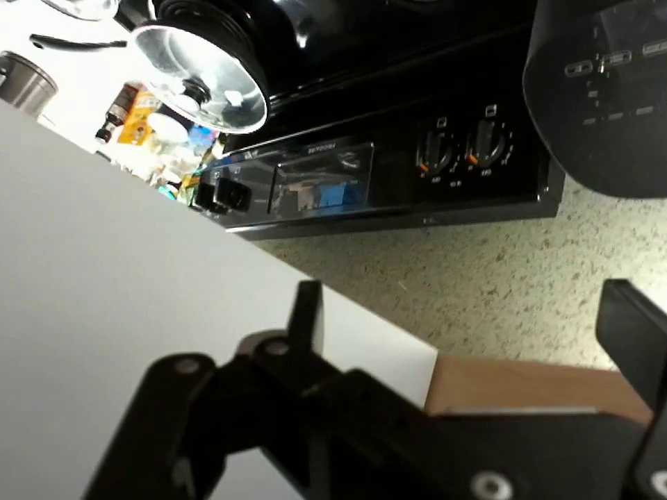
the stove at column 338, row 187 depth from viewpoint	0.85 metres
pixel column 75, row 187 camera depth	0.21 metres
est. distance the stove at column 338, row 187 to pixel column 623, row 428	0.78 metres
